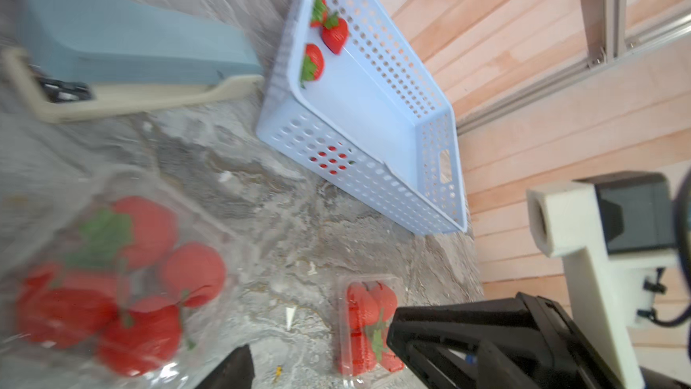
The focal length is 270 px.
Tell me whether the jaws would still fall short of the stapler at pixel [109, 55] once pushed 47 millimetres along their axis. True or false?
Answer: true
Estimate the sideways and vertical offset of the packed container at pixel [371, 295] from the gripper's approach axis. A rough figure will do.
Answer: 9 millimetres right, 126 millimetres down
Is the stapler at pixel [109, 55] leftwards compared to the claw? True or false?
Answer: true
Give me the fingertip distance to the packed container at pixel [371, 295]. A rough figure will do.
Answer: roughly 200 millimetres
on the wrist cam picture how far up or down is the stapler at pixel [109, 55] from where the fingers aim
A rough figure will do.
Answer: 90 millimetres up
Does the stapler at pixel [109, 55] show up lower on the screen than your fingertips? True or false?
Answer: false
